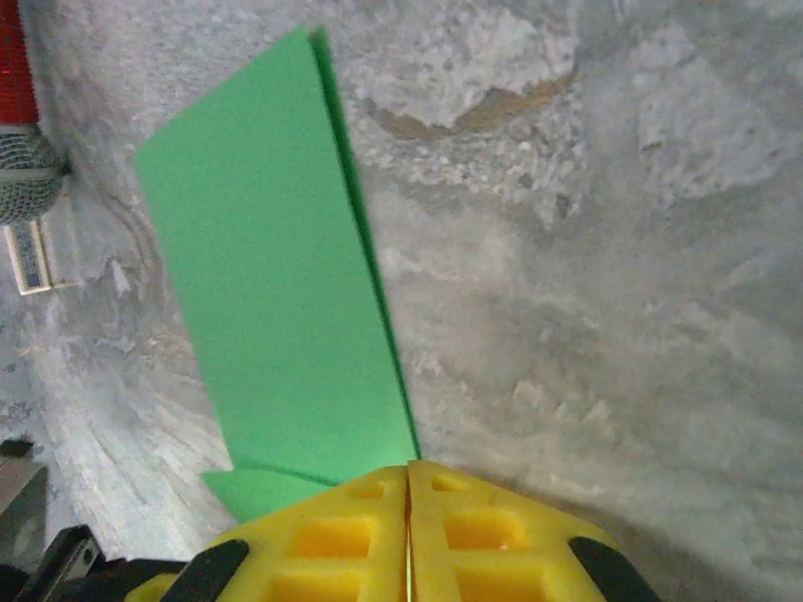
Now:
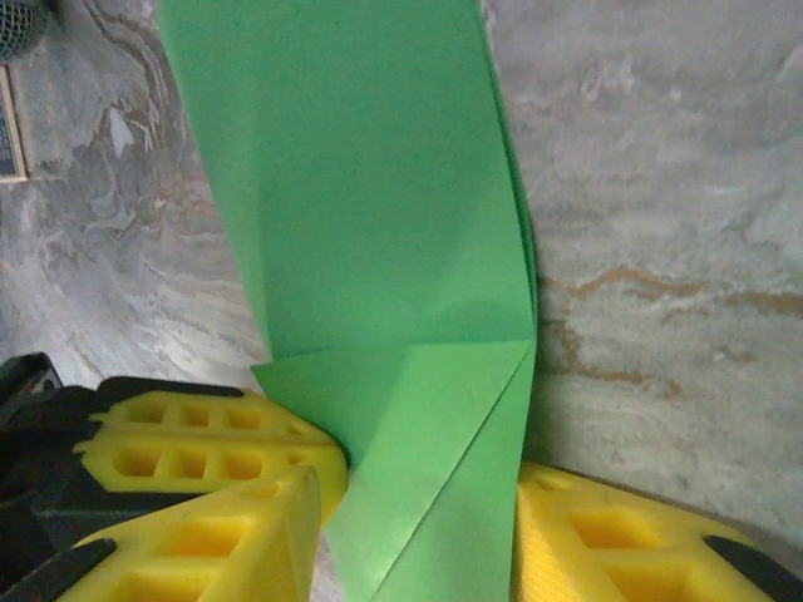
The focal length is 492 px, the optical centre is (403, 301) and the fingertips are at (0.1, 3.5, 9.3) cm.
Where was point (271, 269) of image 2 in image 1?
[236, 411]
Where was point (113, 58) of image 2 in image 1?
[113, 224]
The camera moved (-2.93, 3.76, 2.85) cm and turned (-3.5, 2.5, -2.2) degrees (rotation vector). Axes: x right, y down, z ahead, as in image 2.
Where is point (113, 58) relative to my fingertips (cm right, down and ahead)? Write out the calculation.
In image 1: (113, 224)
Lens distortion: small
Corrected for the turn = (113, 224) rotated by (3.5, -2.5, 2.2) degrees = (83, 178)
Parallax in y = 178 − 58 = 120 px
Pixels from centre = 178 − 301 = -123 px
Depth = (focal length × move down − pixels from centre × move ahead) ÷ parallax = (492 × 3.76 − (-123) × 2.85) ÷ 120 = (1849.92 − (-350.55)) ÷ 120 = 2200.47 ÷ 120 = 18.3 cm
Right of the camera ≈ -10.9 cm
Down from the camera ≈ -9.2 cm
Offset = (right, down, depth) − fingertips = (-10.9, -9.2, 18.3) − (0.1, 3.5, 9.3) = (-11.0, -12.7, 9.0) cm
Between the fingers? no
